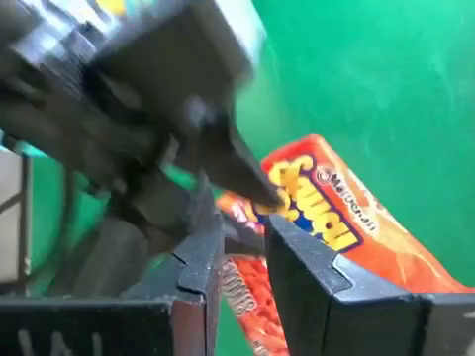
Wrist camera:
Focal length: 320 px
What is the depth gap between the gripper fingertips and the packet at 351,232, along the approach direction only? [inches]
Close to 2.4 in.
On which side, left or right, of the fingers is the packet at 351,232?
From what I can see, right.
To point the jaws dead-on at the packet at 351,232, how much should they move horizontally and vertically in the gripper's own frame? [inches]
It's 2.5 in right and 1.4 in down in the gripper's frame.
